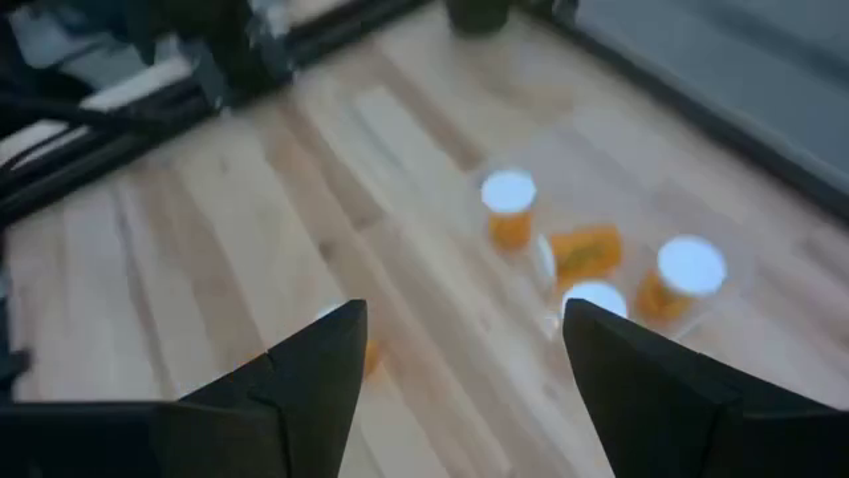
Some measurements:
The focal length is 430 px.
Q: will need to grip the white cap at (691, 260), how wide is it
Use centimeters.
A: 4.5 cm
